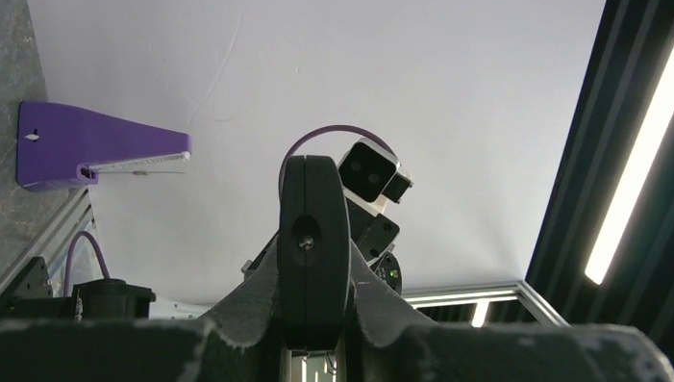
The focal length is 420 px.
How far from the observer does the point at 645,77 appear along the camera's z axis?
2105 mm

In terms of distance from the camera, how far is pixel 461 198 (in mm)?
873

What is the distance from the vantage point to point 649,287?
2.043m

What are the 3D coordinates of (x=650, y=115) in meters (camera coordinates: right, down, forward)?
(1.428, -0.343, 1.927)

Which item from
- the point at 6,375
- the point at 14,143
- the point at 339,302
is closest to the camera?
the point at 6,375

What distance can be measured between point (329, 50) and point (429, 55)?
17.9cm

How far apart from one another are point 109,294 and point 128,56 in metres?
0.380

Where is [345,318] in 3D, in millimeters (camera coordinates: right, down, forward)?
(2, 25, 81)

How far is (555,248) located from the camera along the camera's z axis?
8.414 feet

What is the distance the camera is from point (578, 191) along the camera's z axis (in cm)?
244.0

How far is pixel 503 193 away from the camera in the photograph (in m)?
0.889

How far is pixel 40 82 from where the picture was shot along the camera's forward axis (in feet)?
1.795

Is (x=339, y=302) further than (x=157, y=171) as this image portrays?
No

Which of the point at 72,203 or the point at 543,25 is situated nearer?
the point at 72,203

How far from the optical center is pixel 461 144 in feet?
2.686

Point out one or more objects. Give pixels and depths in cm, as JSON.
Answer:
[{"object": "remote end-on", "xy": [311, 238], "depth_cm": 7.8}]

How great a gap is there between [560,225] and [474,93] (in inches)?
83.27

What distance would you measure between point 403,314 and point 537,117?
859 millimetres
